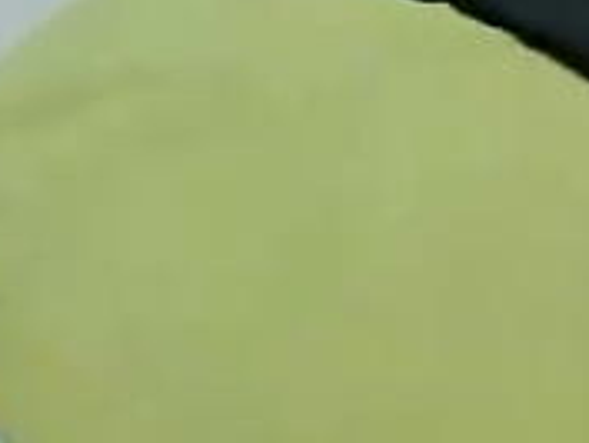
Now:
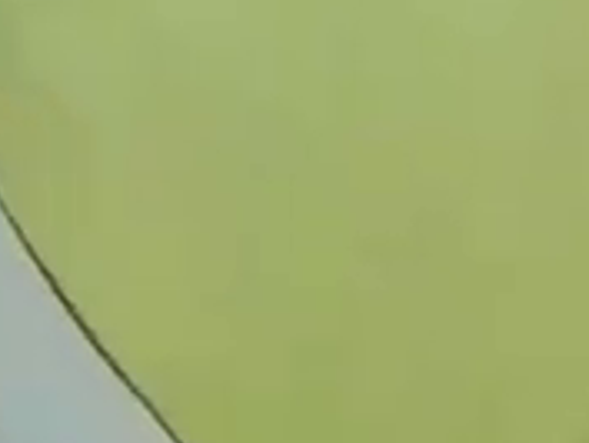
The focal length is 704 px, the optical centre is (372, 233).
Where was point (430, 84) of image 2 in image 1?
[370, 309]
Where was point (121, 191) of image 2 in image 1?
[112, 435]
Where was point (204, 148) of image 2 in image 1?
[179, 391]
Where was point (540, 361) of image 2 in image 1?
out of view
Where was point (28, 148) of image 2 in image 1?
[25, 397]
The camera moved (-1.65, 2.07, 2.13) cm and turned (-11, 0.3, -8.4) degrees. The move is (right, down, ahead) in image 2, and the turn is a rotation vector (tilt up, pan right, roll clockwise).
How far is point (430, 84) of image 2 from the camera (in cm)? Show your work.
Match in image 1: (370, 309)
Lens distortion: small
Corrected for the turn = (370, 309) rotated by (11, -0.3, 8.4) degrees = (365, 173)
Disparity in y = 173 − 84 = 89 px
Pixels from centre = 173 − 233 = -60 px
Depth = (focal length × move down − pixels from centre × move ahead) / disparity = (704 × 2.07 − (-60) × 2.13) / 89 = (1457.28 − (-127.8)) / 89 = 1585.08 / 89 = 17.8 cm
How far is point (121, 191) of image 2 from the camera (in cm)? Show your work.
Match in image 1: (112, 435)
Lens distortion: too large to triangulate
Depth by eye ≈ 17.0 cm
